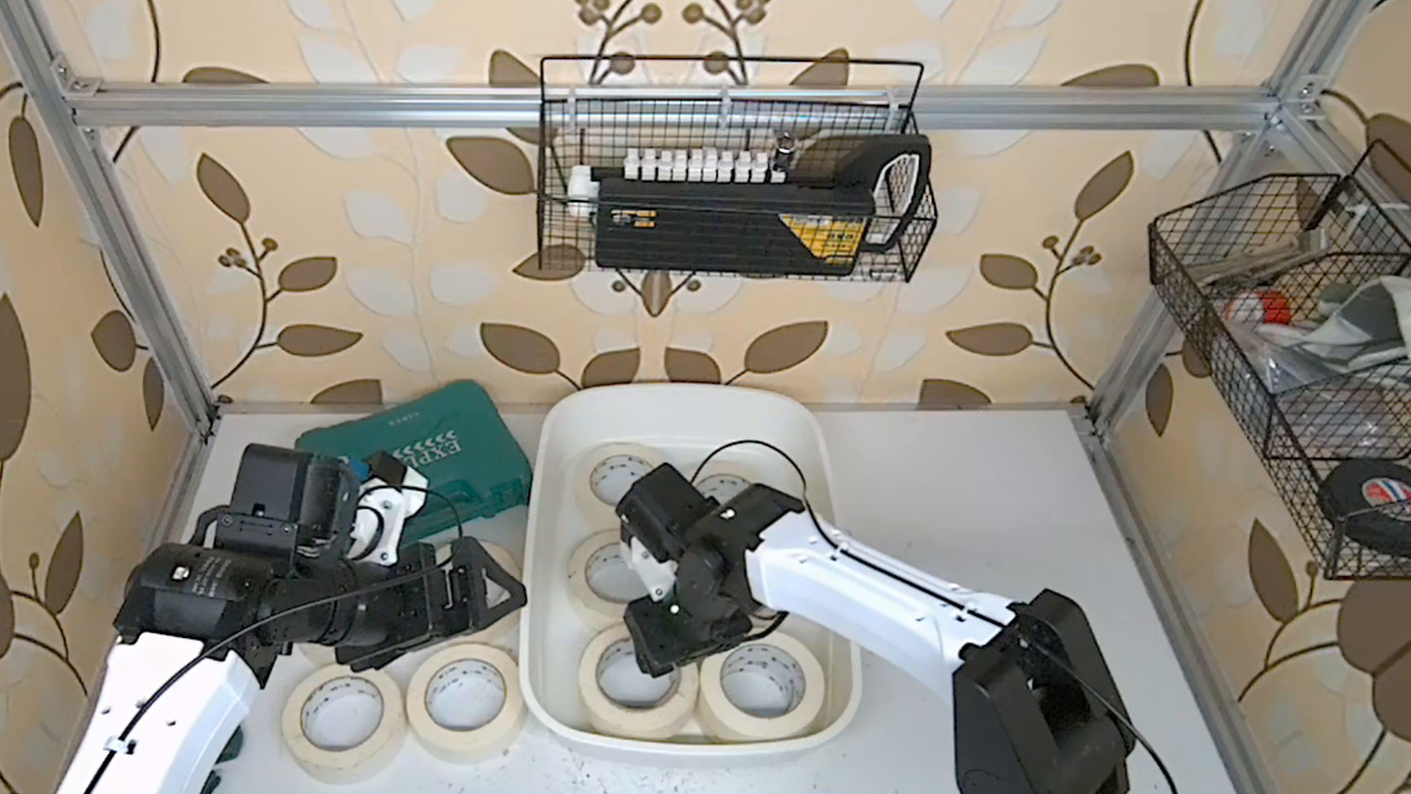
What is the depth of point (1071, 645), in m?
0.549
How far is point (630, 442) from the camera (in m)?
1.162
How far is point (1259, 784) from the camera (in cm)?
96.4
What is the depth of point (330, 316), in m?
1.152
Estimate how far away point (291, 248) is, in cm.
108.4
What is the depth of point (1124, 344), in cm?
118.5
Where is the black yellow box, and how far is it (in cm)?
(844, 203), 84.9 cm
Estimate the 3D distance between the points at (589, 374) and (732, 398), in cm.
20.6
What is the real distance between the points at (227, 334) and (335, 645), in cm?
71.8
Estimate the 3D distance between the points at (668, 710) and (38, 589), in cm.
62.7
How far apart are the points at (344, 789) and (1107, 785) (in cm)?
65.4
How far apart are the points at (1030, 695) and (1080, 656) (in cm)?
5.3
